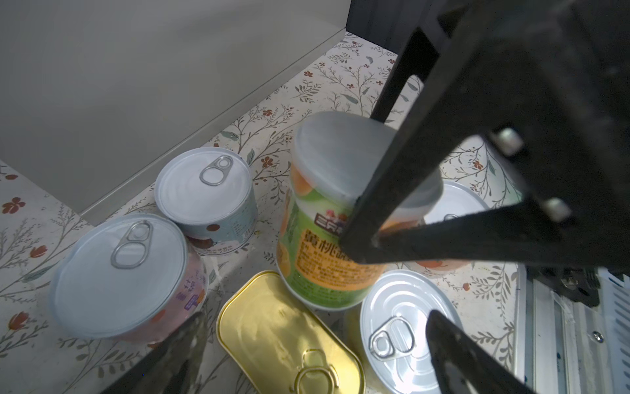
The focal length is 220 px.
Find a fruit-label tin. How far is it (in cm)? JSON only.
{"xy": [204, 187], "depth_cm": 18.3}
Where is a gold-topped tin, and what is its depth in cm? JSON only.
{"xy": [283, 346], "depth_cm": 14.4}
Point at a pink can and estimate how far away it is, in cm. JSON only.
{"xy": [130, 282], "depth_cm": 14.1}
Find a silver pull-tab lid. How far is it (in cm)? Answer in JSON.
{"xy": [138, 234], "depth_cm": 15.6}
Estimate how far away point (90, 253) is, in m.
0.14
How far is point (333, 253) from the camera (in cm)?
9.9
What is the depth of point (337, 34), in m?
0.46
